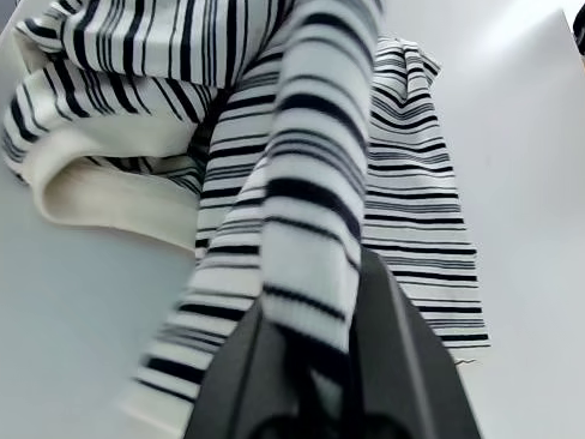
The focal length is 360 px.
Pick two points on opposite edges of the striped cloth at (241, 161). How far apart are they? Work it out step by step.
Physical span: about 22.0 cm
Opposite edges: (40, 210), (436, 114)
Span in pixels = sqrt((436 - 40)^2 + (210 - 114)^2) = 407 px
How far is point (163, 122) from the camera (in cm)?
14.6
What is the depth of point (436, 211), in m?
0.22
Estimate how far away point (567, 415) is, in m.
0.26
